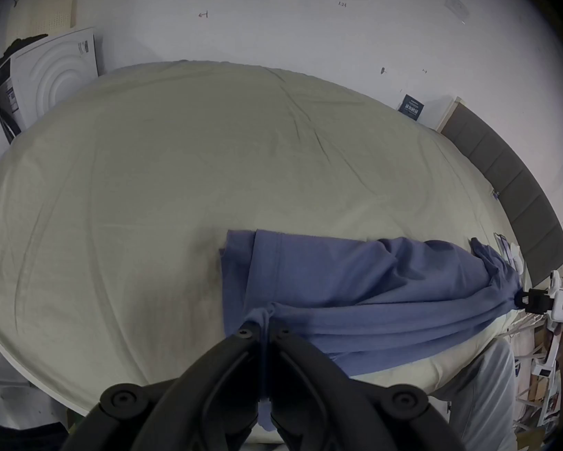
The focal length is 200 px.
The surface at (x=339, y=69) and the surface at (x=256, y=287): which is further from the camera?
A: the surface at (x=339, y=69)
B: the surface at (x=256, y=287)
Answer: A
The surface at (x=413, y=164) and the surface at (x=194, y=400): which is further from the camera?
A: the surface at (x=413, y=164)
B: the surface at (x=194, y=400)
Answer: A
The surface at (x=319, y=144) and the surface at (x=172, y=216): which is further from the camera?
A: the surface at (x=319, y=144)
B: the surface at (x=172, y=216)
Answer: A
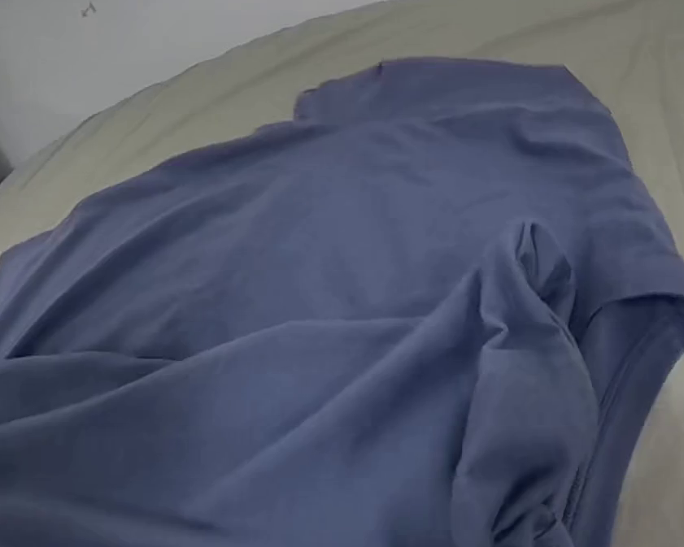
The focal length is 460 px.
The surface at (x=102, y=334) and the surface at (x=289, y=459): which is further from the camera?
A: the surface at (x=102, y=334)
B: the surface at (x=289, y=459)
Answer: A
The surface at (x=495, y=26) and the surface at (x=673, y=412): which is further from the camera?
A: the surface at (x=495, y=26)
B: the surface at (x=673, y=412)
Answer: A
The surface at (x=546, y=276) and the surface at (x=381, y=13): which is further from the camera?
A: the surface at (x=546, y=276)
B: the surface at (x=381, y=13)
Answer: B
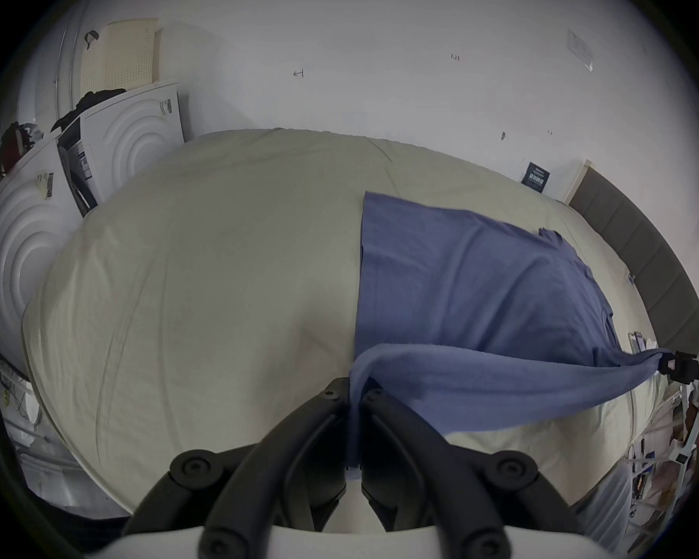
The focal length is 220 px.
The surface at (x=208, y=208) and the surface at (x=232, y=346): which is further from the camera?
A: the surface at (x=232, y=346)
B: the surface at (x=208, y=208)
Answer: B
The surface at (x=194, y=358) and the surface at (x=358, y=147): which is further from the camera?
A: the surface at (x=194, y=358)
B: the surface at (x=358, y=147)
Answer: B
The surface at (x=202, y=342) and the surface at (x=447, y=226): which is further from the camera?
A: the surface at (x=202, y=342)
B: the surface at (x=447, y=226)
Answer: B
